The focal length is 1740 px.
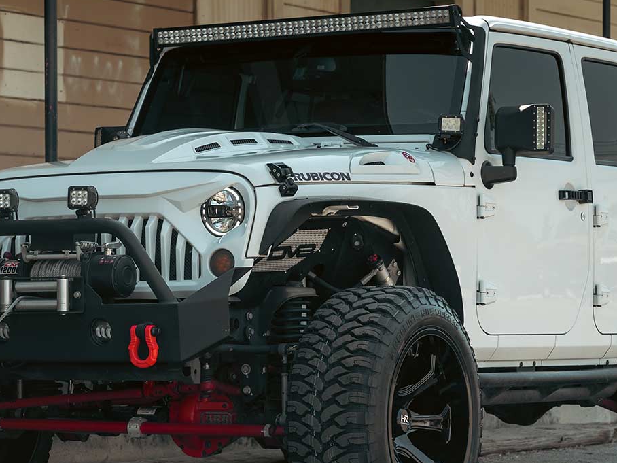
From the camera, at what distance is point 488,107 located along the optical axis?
24.2 feet

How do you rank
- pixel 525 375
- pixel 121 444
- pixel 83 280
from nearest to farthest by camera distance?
pixel 83 280
pixel 525 375
pixel 121 444

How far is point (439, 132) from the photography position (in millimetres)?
7180

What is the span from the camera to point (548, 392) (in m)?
7.85

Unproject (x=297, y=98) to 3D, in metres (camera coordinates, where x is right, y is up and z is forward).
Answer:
(-0.05, 0.59, 7.69)

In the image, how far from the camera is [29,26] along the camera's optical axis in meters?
12.5

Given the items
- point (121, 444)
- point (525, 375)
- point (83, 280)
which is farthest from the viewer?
point (121, 444)

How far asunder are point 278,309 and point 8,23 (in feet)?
20.9

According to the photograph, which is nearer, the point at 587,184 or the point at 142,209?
the point at 142,209

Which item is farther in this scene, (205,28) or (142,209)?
(205,28)

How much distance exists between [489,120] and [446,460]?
1.52 m

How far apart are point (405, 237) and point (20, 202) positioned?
60.7 inches

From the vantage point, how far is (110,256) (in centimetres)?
614

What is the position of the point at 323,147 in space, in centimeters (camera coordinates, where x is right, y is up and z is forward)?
(6, 34, 706)

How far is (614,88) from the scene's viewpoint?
850 centimetres

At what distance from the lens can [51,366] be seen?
21.1 ft

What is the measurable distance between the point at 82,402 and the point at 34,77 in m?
6.15

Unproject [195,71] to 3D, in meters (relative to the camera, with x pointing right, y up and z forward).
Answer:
(-0.53, 0.74, 8.06)

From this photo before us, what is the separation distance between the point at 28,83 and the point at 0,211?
6010 mm

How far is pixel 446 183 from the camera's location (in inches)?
275

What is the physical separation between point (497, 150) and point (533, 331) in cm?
87

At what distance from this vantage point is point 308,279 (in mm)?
6770

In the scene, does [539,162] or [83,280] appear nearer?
[83,280]
